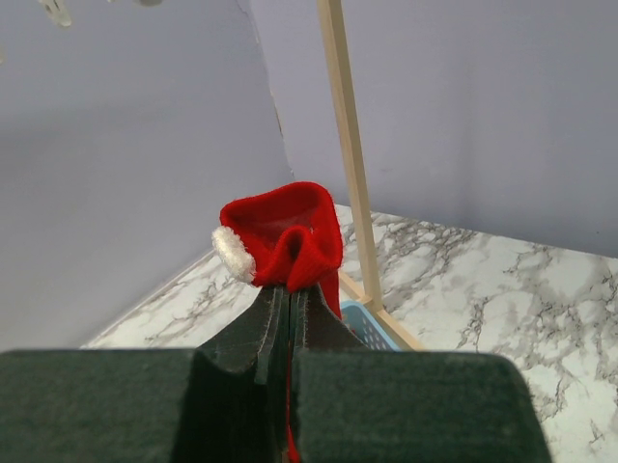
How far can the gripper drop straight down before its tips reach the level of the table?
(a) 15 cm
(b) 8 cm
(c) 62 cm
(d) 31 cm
d
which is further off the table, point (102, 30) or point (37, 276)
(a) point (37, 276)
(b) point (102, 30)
b
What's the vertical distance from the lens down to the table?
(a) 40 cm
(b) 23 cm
a
